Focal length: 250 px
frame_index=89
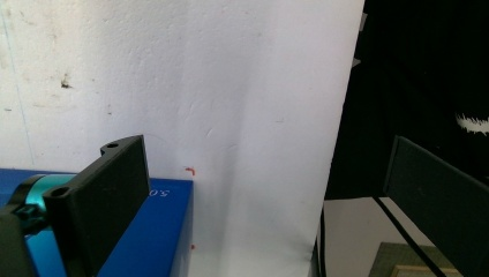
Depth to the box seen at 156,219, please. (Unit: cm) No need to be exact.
19 cm

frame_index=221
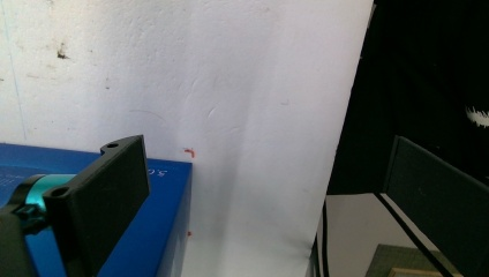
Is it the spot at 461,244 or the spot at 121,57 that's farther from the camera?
The spot at 121,57

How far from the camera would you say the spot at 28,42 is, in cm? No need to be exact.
20 cm

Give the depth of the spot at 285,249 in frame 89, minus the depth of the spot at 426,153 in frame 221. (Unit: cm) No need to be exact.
21 cm

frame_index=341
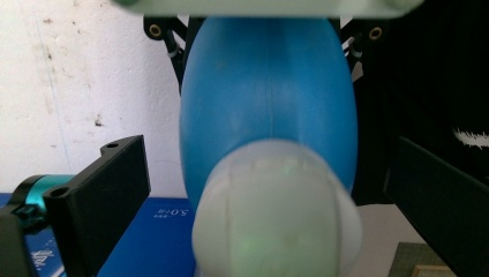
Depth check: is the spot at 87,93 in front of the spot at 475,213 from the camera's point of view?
Nope

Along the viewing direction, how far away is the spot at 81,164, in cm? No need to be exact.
27 cm

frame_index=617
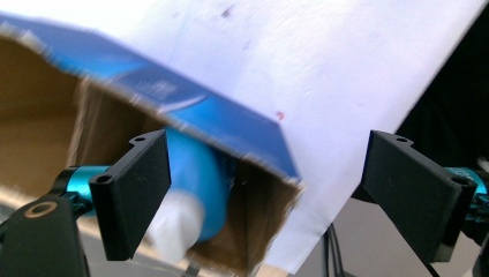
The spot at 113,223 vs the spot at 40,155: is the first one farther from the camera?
Nope

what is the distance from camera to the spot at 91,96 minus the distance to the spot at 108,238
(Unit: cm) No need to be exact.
9 cm

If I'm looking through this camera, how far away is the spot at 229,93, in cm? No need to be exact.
31 cm

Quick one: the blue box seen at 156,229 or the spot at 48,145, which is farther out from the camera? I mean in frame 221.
The spot at 48,145

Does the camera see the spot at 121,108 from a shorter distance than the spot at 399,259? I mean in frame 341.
Yep

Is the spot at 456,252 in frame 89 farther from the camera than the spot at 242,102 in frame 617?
Nope

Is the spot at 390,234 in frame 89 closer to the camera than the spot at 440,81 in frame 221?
Nope

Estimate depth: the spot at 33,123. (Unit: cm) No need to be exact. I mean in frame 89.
23 cm

